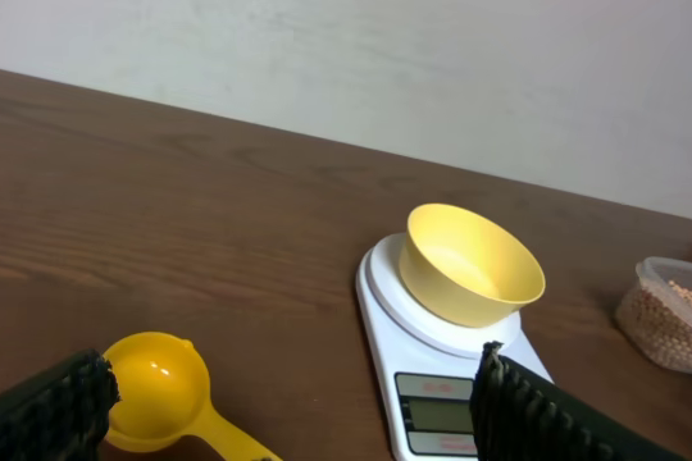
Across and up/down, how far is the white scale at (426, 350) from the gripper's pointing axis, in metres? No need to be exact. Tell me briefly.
It's 0.10 m to the right and 0.15 m down.

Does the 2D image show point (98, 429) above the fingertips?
No.

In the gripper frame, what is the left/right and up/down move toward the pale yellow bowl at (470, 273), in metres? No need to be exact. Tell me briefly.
Shift 0.16 m to the right and 0.13 m down.

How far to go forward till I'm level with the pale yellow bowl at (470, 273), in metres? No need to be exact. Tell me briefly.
Still 0.25 m.

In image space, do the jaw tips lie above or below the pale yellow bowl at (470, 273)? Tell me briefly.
In the picture, the jaw tips are below the pale yellow bowl at (470, 273).

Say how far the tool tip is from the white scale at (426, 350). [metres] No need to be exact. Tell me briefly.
Close to 0.25 m.

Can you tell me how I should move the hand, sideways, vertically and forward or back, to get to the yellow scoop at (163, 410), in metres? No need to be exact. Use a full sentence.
That's 0.08 m to the left, 0.13 m down and 0.10 m forward.

